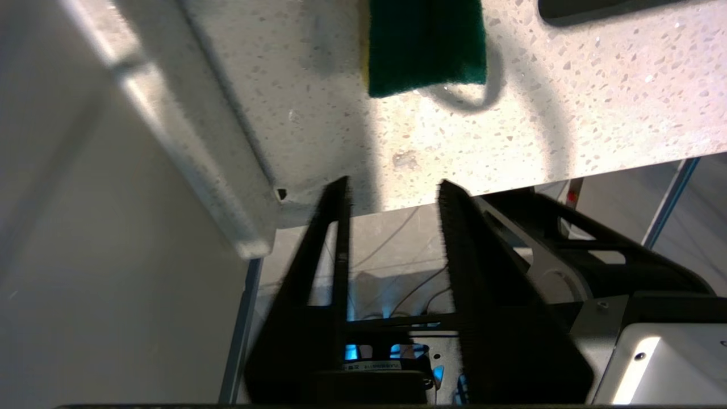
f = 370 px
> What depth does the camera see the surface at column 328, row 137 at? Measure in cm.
Estimated at 21 centimetres.
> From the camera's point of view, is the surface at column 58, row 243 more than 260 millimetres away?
No
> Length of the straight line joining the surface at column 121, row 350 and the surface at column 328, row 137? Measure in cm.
Somewhere around 14 centimetres.
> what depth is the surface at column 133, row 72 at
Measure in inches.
The depth is 6 inches.
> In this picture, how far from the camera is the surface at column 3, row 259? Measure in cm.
Its depth is about 9 centimetres.
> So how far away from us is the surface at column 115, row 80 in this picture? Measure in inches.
5 inches or so.
